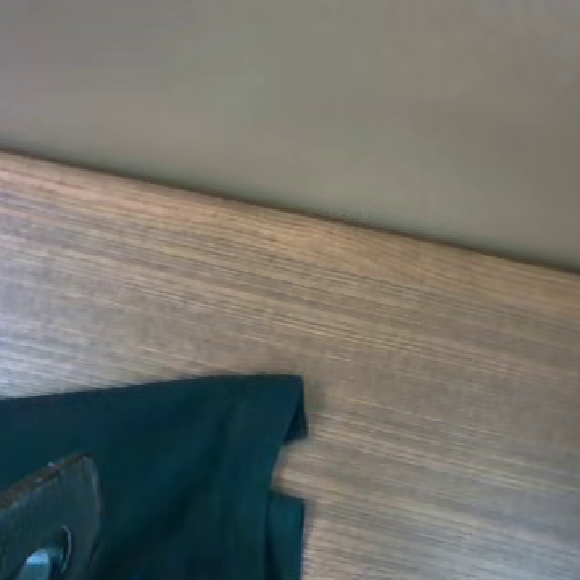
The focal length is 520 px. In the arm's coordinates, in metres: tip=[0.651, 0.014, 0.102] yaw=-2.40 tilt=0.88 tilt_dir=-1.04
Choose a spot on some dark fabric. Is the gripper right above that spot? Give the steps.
Dark fabric: at (181, 437)
Where the gripper would land: (291, 500)
Error right in the picture ≈ -0.041 m
Error up in the picture ≈ 0.020 m
Picture right, in the arm's axes = (cos(yaw), sin(yaw)) = (cos(-2.40), sin(-2.40)) = (-0.737, -0.675)
Picture up, in the arm's axes = (-sin(yaw), cos(yaw)) = (0.675, -0.737)
Move = error right × picture right + error up × picture up = -0.041 × (-0.737, -0.675) + 0.020 × (0.675, -0.737) = (0.044, 0.013) m
New position = tip + move = (0.651, 0.014) + (0.044, 0.013) = (0.695, 0.027) m
Distance to move = √(0.044² + 0.013²) = 0.046 m
Lined up (within 0.02 m)? 0.046 ≥ 0.02, so no
